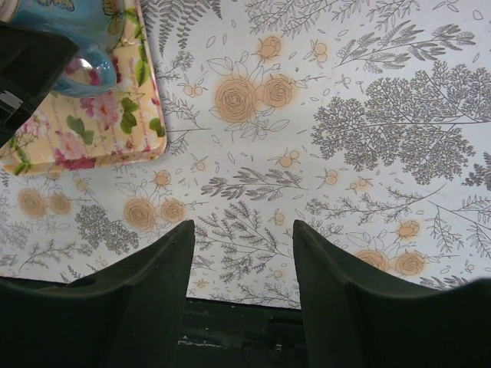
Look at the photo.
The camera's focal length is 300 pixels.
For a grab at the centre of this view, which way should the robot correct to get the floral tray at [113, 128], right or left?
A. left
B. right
A
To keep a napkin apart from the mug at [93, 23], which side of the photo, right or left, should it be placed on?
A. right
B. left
A
